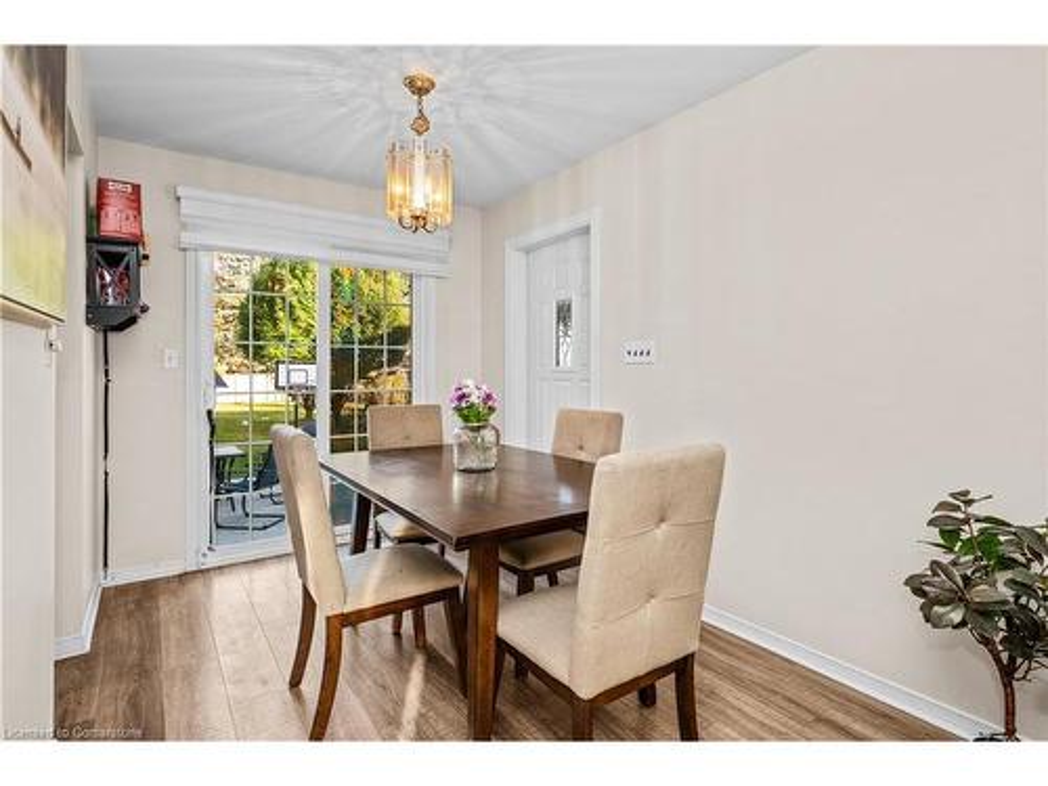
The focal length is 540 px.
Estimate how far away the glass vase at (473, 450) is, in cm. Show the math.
Edges: (476, 424), (476, 472)
Physical size ~ 19.0 cm
Apparent size = 472 - 424 = 48 px
Depth = focal length * physical size / apparent size = 540 * 19.0 / 48 = 213.8 cm
